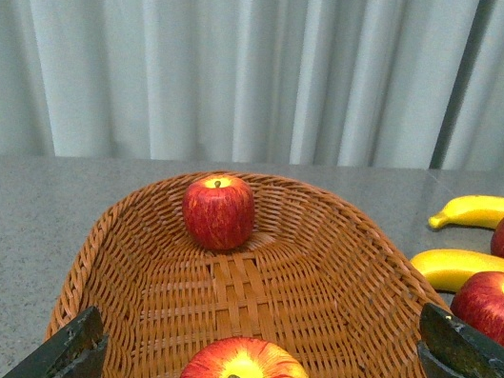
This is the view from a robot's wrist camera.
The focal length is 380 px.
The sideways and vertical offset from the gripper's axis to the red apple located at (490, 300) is 7.0 in right and 4.0 in down.
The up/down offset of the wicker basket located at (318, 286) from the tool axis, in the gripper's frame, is 5.6 in down.
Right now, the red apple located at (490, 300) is 9.4 in from the gripper tips.
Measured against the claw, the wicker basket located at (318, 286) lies right.
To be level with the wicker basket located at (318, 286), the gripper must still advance 7.4 in.
